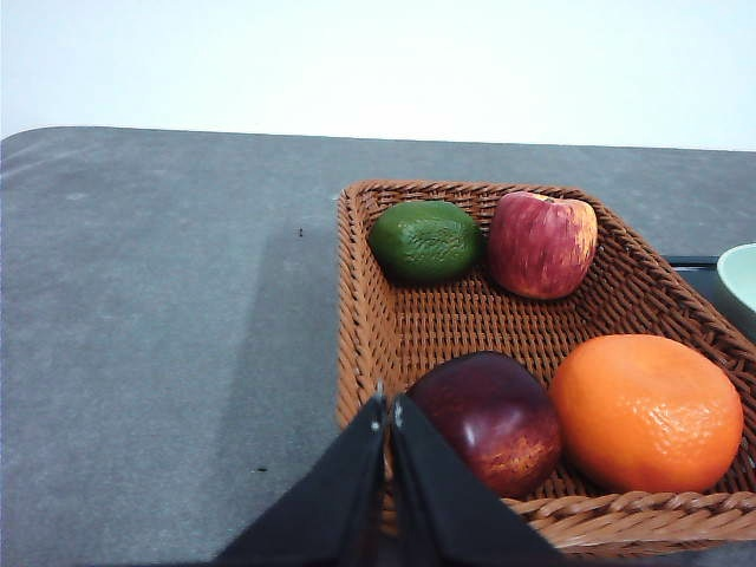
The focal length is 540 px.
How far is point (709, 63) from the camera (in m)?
0.709
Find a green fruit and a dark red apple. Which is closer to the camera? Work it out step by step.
Green fruit: pixel (423, 241), depth ≈ 35.4 cm
Dark red apple: pixel (489, 408), depth ≈ 20.5 cm
Comparison: 20.5 < 35.4
Closer to the camera: dark red apple
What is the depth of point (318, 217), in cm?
50.1
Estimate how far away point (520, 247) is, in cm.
34.5
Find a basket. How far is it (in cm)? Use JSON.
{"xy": [397, 331], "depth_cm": 33.8}
